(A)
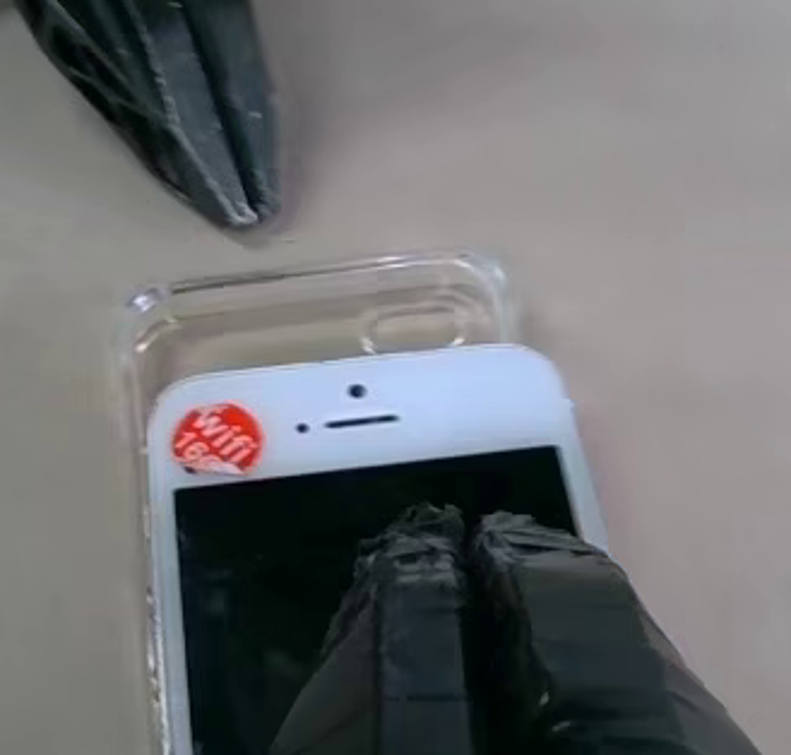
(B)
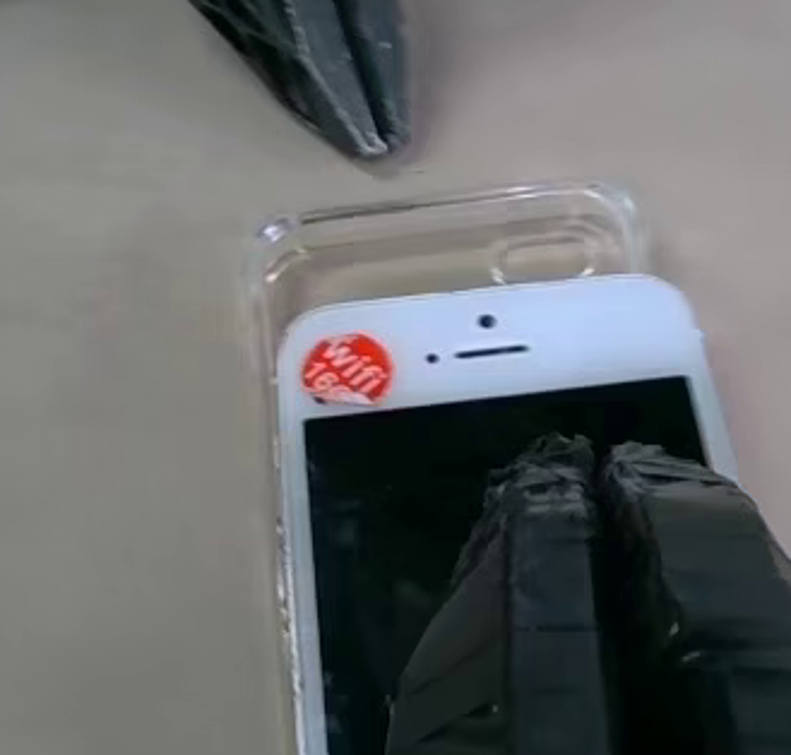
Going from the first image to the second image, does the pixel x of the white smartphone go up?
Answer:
yes
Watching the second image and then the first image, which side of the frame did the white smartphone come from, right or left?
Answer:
right
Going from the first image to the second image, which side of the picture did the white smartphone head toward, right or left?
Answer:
right
